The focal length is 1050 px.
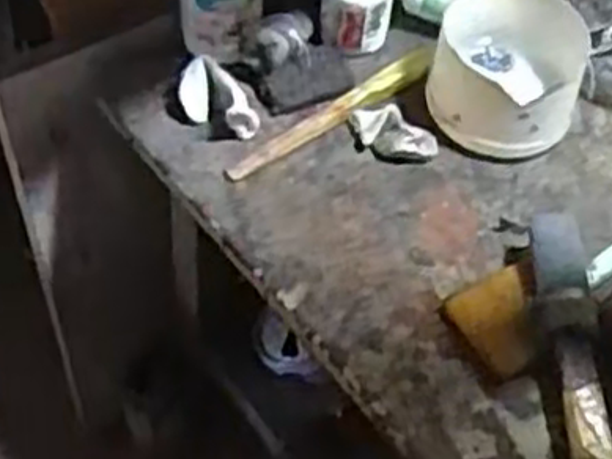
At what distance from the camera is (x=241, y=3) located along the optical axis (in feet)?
2.02

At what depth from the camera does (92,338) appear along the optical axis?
80.8cm

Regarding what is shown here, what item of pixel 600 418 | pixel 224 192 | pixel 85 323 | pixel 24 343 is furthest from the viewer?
pixel 24 343

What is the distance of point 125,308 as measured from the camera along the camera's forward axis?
2.674 ft

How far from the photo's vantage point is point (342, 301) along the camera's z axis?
0.55m

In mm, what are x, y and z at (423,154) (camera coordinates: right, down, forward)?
(68, -43, 604)

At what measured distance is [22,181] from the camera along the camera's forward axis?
2.256 ft

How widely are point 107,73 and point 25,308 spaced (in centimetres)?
42.5

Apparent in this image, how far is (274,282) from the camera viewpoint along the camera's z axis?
559mm

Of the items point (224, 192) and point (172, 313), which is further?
point (172, 313)

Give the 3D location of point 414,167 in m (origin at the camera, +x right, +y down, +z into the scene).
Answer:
(0.063, -0.036, 0.606)

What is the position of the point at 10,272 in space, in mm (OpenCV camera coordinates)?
(-274, 39, 1006)

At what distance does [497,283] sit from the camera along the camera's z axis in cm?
54.8

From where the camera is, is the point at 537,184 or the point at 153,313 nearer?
the point at 537,184

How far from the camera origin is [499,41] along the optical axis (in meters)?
0.64

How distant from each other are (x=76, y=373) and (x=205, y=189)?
0.30 meters

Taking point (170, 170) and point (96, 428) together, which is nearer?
point (170, 170)

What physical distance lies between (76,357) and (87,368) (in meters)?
0.01

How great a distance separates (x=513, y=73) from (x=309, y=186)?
157 millimetres

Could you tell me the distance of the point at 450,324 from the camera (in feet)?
1.77

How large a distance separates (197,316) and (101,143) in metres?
0.17

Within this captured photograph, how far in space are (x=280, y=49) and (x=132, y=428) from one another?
0.38 m

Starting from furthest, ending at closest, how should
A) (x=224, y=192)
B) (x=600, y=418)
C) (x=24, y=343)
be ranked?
(x=24, y=343), (x=224, y=192), (x=600, y=418)
